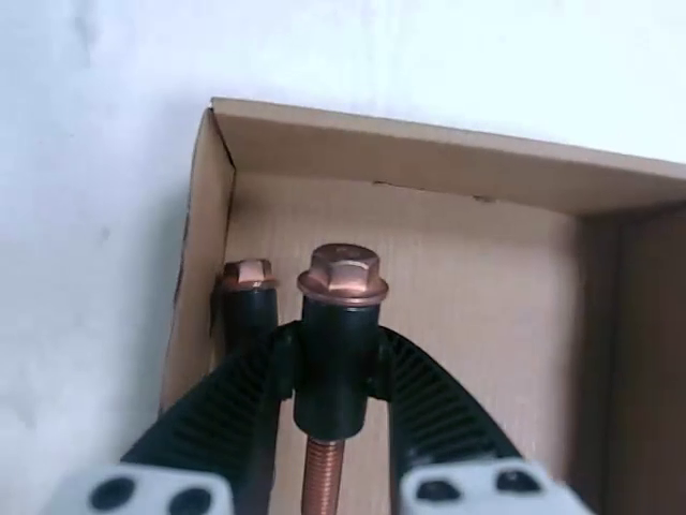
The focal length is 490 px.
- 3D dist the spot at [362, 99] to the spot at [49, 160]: 10.7 centimeters
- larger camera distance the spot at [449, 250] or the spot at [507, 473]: The spot at [449, 250]
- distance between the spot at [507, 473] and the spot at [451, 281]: 9.6 centimeters
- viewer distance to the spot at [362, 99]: 17.0 centimeters
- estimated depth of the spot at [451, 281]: 16.9 centimeters
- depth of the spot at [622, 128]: 17.5 centimeters
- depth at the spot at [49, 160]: 16.3 centimeters
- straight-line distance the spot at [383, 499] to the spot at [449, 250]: 8.8 centimeters
